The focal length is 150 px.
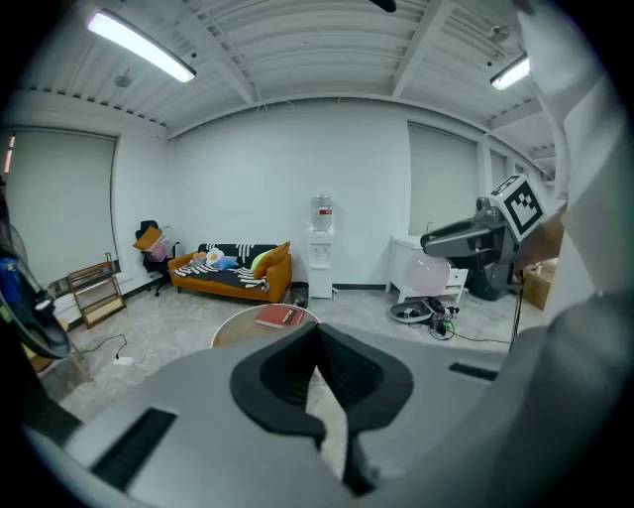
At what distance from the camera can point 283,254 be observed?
1745 millimetres

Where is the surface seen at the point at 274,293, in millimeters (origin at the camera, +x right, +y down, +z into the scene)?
(-451, 447, 1548)

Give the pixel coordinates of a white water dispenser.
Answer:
(320, 261)

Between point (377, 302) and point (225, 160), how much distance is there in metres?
3.032

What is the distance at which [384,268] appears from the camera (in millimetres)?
2083

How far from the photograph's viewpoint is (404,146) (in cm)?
169.2

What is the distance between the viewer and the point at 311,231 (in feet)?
6.114

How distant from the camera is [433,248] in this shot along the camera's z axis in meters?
0.202

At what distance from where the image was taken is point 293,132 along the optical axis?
1754mm

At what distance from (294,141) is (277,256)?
5.243 feet

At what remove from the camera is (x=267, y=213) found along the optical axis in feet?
6.682

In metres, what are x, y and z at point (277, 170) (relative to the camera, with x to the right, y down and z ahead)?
(-0.538, -1.134, 1.890)

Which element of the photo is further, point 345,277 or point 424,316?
point 345,277

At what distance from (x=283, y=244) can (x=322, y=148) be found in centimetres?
140.1

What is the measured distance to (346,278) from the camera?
2158mm

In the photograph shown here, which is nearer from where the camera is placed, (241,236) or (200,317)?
(200,317)

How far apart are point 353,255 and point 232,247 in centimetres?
182.1
